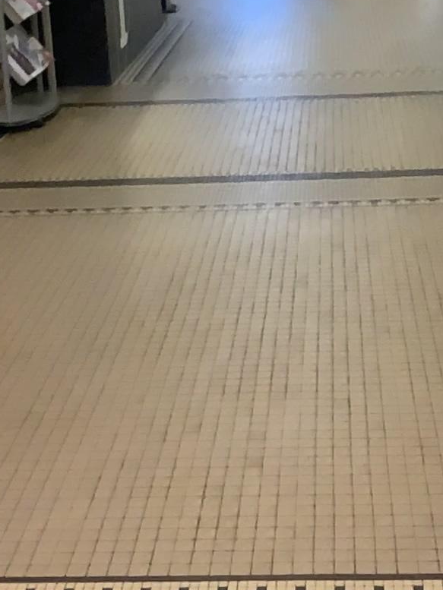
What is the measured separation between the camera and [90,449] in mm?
3142

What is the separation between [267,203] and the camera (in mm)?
4918

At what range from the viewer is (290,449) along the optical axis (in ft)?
10.1

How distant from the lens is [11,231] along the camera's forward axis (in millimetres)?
4745

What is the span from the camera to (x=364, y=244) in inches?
175

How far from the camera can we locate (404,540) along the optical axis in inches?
106

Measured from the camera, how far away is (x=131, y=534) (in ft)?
9.10

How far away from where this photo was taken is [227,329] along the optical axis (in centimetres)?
379

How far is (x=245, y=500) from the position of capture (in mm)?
2879
